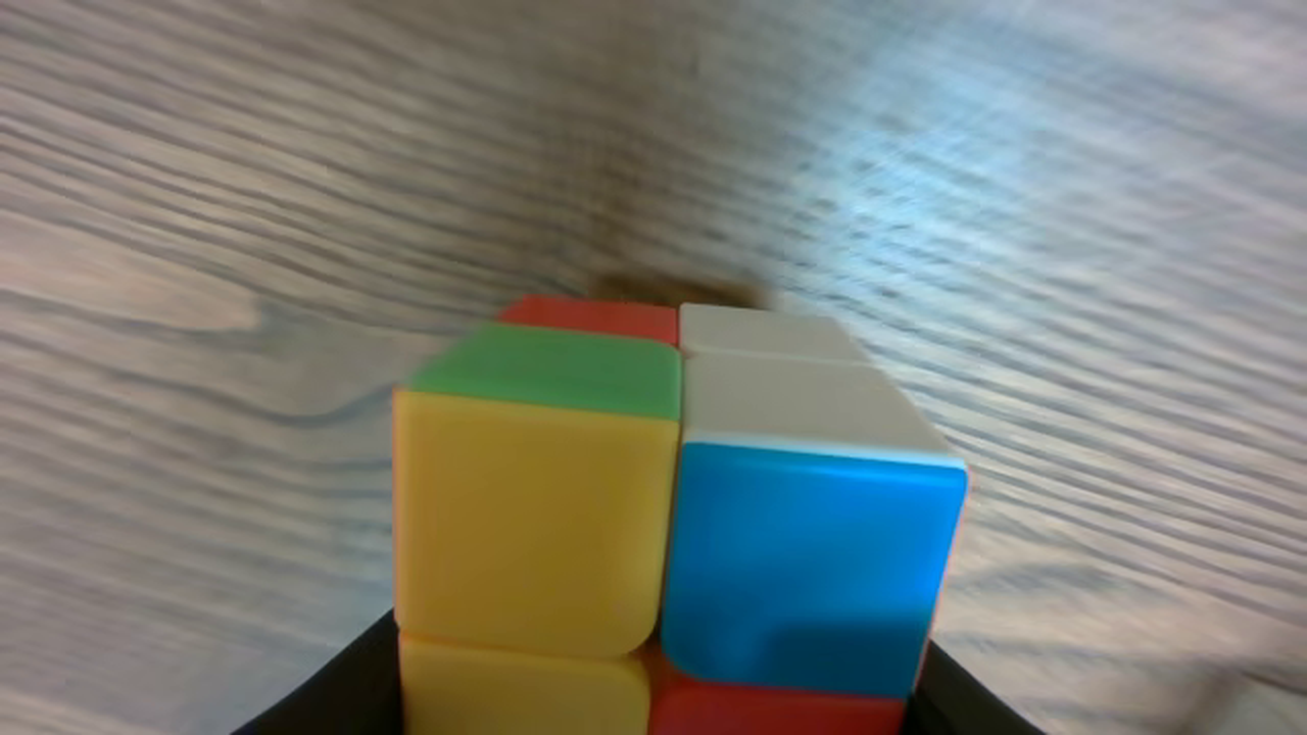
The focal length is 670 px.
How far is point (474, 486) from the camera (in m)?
0.059
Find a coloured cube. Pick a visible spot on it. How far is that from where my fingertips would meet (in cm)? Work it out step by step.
Where the fingertips would meet: at (648, 604), depth ≈ 9.5 cm
Coloured cube: at (538, 411), depth ≈ 5.7 cm
Ahead = object depth − fingertip depth = 5.7 − 9.5 = -3.8 cm
Right of the fingertips ≈ -0.9 cm
Down from the fingertips ≈ -3.0 cm
Distance = √(ahead² + right² + down²) = √((-3.8)² + (-0.9)² + (-3.0)²) = 4.9 cm
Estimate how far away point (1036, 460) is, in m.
0.134
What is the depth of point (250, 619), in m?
0.156
